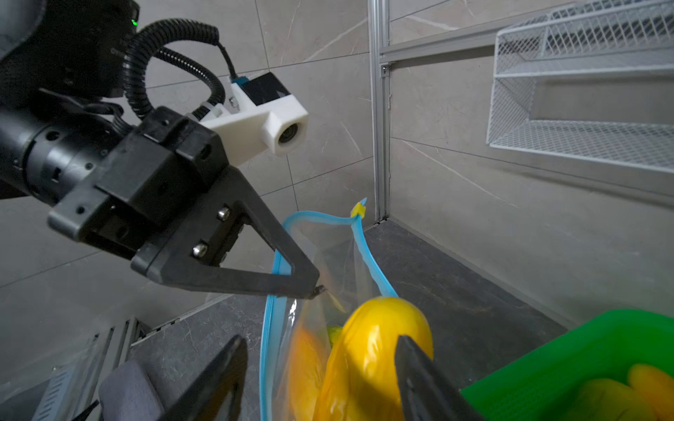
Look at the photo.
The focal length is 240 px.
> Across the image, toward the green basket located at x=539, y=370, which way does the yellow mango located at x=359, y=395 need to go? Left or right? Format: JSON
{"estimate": "right"}
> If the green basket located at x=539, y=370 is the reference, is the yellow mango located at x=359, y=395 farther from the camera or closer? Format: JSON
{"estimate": "closer"}
